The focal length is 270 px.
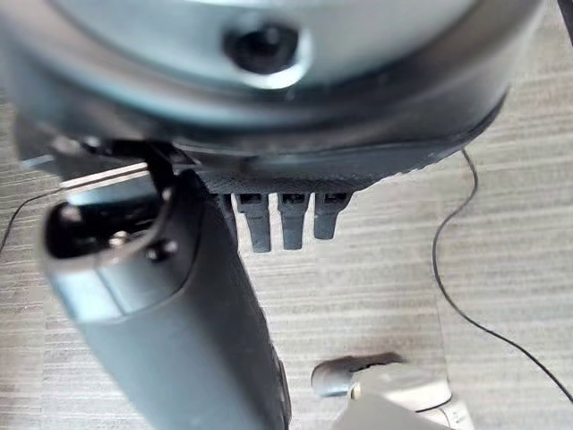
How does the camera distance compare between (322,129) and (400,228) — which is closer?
(322,129)

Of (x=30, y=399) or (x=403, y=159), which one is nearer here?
(x=403, y=159)

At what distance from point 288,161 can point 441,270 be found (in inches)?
23.61

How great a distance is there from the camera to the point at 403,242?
580 millimetres

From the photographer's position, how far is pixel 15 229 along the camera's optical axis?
2.422 feet

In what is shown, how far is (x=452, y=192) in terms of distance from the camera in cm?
58.6

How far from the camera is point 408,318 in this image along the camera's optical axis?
0.55 metres

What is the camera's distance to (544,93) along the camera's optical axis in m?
0.59

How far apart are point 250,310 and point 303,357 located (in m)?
0.57

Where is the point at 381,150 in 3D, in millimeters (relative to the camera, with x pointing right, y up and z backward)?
(23, 17, -64)

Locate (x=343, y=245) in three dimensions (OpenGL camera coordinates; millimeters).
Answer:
(127, -48, -595)

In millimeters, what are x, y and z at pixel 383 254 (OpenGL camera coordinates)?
(210, -66, -581)

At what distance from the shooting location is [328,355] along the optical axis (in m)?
0.56

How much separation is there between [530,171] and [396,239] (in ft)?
1.03

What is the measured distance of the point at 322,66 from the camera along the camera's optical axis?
0.05 metres

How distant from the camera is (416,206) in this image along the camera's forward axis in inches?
23.23

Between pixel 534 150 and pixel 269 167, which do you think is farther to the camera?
pixel 534 150

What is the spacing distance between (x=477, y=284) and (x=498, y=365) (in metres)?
0.16

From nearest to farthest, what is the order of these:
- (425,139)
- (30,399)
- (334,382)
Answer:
(425,139), (334,382), (30,399)

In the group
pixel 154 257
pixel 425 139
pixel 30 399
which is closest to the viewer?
pixel 154 257

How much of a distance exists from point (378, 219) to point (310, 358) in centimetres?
32.9

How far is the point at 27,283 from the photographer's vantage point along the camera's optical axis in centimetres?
69.5

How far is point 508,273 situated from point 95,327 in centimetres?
69.8
